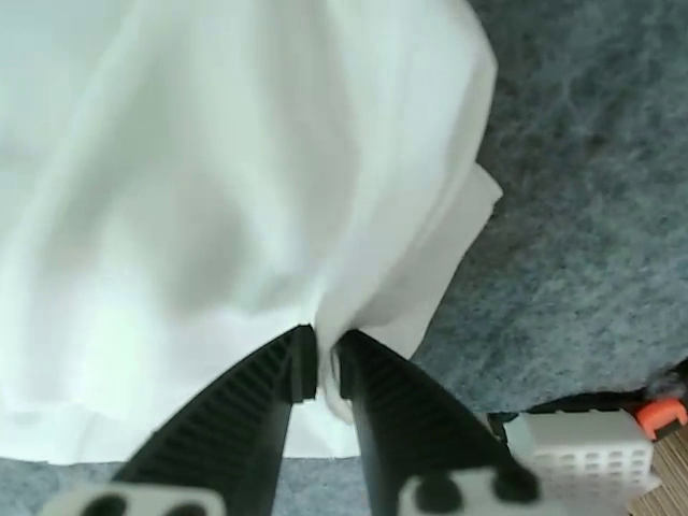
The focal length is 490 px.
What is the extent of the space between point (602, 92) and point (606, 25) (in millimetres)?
14

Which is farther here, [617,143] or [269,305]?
[269,305]

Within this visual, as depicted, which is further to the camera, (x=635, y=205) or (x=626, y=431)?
(x=626, y=431)

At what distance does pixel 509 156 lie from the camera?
107mm

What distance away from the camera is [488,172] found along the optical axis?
4.47 inches

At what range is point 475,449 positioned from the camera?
0.385 ft

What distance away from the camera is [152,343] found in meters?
0.148

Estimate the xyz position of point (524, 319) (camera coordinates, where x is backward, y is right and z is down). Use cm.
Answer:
(-14.5, 5.6, 2.0)

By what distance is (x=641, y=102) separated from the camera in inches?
4.06

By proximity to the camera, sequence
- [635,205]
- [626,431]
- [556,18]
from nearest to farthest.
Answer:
[556,18]
[635,205]
[626,431]

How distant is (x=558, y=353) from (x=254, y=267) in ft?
0.329

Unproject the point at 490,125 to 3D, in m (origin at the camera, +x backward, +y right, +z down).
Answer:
(-0.107, 0.034, -0.028)

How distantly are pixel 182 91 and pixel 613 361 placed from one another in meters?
0.157

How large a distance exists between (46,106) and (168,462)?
86 millimetres

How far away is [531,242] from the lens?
125 millimetres

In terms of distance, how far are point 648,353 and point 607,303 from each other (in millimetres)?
37

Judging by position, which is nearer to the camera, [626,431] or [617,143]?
[617,143]

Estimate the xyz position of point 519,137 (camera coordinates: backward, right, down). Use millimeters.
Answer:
(-105, 39, -25)

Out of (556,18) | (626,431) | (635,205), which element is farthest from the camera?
(626,431)

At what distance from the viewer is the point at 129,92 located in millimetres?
112

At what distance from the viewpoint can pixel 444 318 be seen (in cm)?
14.0

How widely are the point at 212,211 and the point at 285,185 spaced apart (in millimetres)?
21

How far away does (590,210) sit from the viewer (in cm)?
12.1
